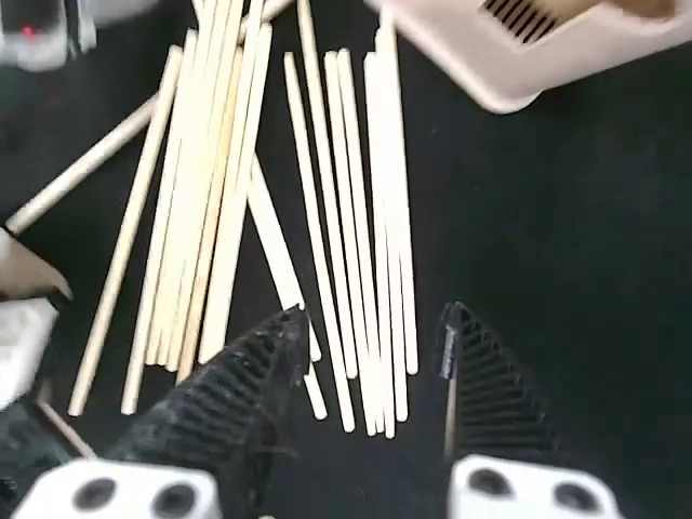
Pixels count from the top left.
distance from the spot at pixel <331, 278> to the pale wooden chopsticks at <384, 216>, in centimeters? Roughly is fine. Format: JSON

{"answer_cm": 4}

What's the z-distance of the pale wooden chopsticks at <384, 216> from the camera, in centimeters? Roughly is fine. Format: JSON

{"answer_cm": 24}

The spot at pixel <556, 251> is how far from the camera, in centimeters? Roughly is fine. Format: JSON

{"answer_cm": 25}

Please tell me the depth of the spot at pixel <331, 278> as seen from the camera. (Unit: centimeters) Roughly is fine. Format: JSON

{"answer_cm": 25}

For this image, determine the depth of the spot at pixel <260, 223>. (Unit: centimeters) Roughly is fine. Format: JSON

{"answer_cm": 24}

Between the spot at pixel <386, 447> and the spot at pixel <556, 251>, how far is it, in centimeters? Roughly is fine. Format: JSON

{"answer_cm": 14}

At what distance from the camera does the spot at pixel <386, 447> appear, in centimeters? Roughly is fine. Format: JSON

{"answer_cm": 26}

When you look at this picture and think about how far things are from the camera, which would you say is nearer, the spot at pixel <491, 292> or the spot at pixel <629, 38>? Format: JSON

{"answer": "spot at pixel <629, 38>"}

